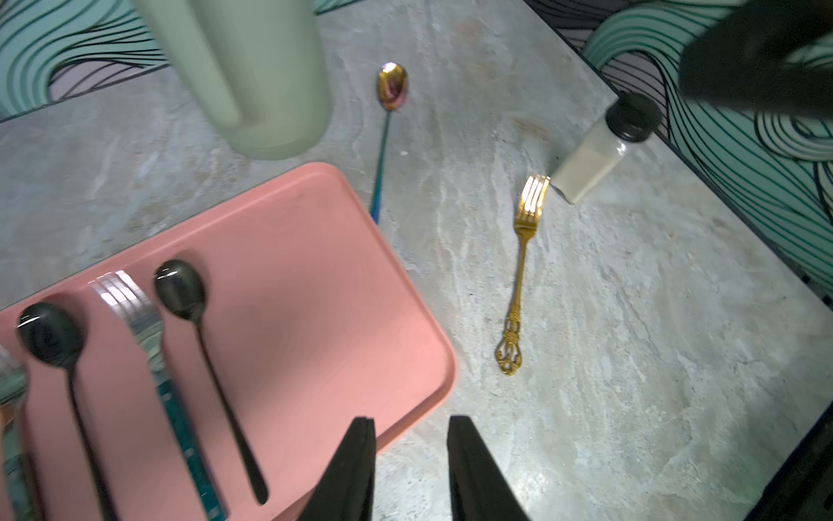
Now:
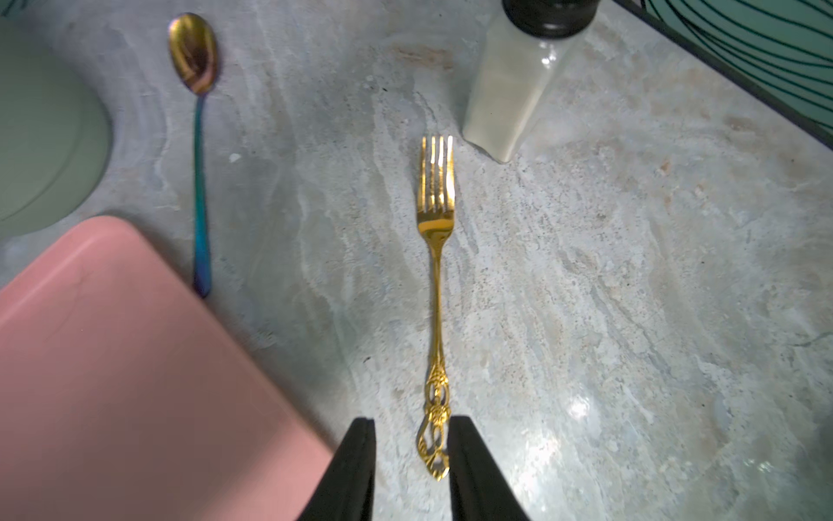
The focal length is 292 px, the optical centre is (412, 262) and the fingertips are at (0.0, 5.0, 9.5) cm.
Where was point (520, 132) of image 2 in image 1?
[589, 188]
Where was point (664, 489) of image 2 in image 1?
[646, 423]
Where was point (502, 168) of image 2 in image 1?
[570, 207]
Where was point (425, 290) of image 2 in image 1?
[512, 264]
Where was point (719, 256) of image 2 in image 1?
[698, 296]
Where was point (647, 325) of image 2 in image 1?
[648, 324]
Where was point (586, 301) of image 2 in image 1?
[612, 299]
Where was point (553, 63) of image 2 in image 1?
[623, 153]
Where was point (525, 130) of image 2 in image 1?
[591, 188]
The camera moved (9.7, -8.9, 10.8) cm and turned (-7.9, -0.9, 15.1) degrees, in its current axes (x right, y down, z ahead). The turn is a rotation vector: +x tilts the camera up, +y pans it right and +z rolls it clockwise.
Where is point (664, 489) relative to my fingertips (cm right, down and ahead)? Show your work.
In image 1: (646, 423)
Lens distortion: small
Corrected for the turn = (646, 423) rotated by (7.9, 0.9, -15.1) degrees = (670, 313)
Shift in y = 313 − 489 = -176 px
Pixels from centre = 313 − 262 = 51 px
Depth = (focal length × move down − pixels from centre × move ahead) / shift = (292 × (-8.9) − 51 × 10.8) / (-176) = (-2598.8 − 550.8) / (-176) = -3149.6 / (-176) = 17.9 cm
Right of the camera ≈ 15.5 cm
Down from the camera ≈ 13.1 cm
Offset = (right, down, depth) − fingertips = (15.5, 13.1, 17.9) − (0.0, 5.0, 9.5) = (15.5, 8.1, 8.4) cm
Would closing now pinch that exact spot? no
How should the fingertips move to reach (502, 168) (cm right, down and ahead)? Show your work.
In image 1: (570, 207)
Lens distortion: small
Corrected for the turn = (570, 207) rotated by (7.9, 0.9, -15.1) degrees = (557, 121)
Shift in x = 557 − 502 = 55 px
Pixels from centre = 557 − 412 = 145 px
Depth = (focal length × move right − pixels from centre × move ahead) / shift = (292 × 9.7 − 145 × 10.8) / 55 = (2832.4 − 1566) / 55 = 1266.4 / 55 = 23.0 cm
Right of the camera ≈ 7.1 cm
Down from the camera ≈ -6.9 cm
Offset = (right, down, depth) − fingertips = (7.1, -6.9, 23.0) − (0.0, 5.0, 9.5) = (7.1, -11.9, 13.5) cm
Would closing now pinch that exact spot? no
